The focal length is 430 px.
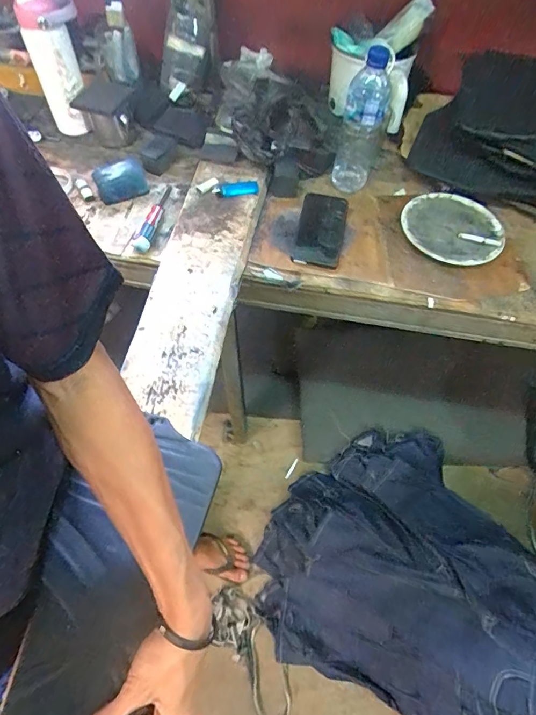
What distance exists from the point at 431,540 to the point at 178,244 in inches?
36.78

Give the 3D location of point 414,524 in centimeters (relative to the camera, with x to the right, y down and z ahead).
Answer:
(38.5, 43.8, 111.7)

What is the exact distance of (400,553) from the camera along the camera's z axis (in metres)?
1.07

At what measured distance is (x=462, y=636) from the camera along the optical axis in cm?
91.1

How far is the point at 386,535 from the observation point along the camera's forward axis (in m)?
1.12

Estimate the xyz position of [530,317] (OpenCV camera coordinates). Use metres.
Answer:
(0.413, -0.062, 0.670)

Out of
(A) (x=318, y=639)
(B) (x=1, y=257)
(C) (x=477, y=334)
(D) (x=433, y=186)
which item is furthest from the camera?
(A) (x=318, y=639)

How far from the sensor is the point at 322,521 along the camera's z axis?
3.949 ft

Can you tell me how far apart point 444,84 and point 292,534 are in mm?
1126

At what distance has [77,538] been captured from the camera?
1.500 ft

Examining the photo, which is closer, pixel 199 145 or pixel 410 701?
pixel 199 145

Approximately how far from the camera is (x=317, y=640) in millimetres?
1079

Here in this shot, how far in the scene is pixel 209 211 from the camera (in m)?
0.72

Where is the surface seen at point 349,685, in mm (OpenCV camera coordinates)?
(209, 836, 1088)

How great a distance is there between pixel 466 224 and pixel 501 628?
0.81m

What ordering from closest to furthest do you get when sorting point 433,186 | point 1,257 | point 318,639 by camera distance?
1. point 1,257
2. point 433,186
3. point 318,639

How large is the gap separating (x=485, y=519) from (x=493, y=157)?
841 millimetres

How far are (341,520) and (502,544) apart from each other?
39.2 centimetres

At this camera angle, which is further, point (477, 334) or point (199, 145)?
point (199, 145)

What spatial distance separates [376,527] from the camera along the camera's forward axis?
44.91 inches

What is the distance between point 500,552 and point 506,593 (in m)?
0.10

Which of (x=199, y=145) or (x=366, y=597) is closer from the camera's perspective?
(x=199, y=145)

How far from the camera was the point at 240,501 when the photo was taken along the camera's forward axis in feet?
4.24
